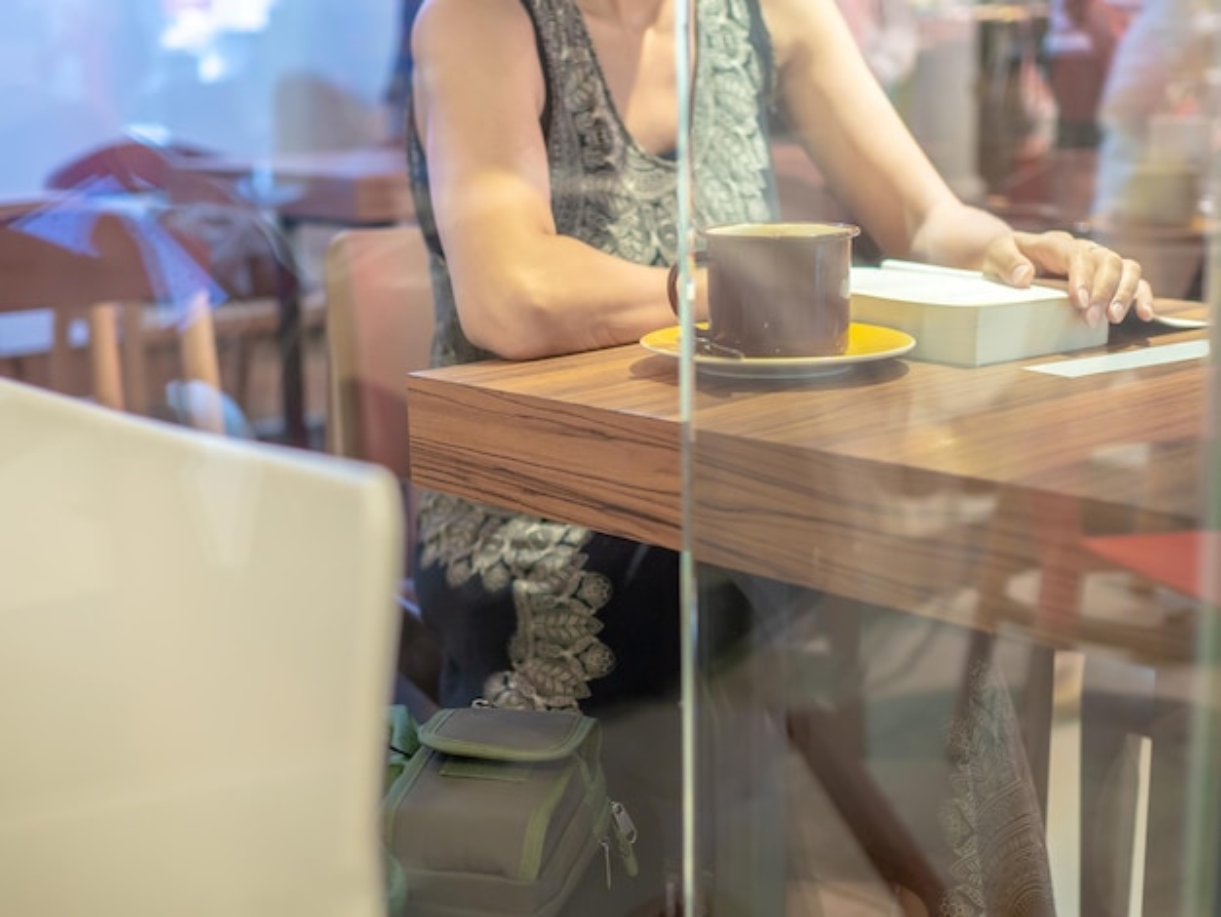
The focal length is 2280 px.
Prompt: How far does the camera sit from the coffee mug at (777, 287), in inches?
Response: 52.2in

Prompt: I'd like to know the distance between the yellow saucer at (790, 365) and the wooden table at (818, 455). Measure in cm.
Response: 12.8cm

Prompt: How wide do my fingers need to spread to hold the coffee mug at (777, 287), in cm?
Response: 7.7cm

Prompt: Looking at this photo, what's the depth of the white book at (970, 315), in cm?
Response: 129.6cm

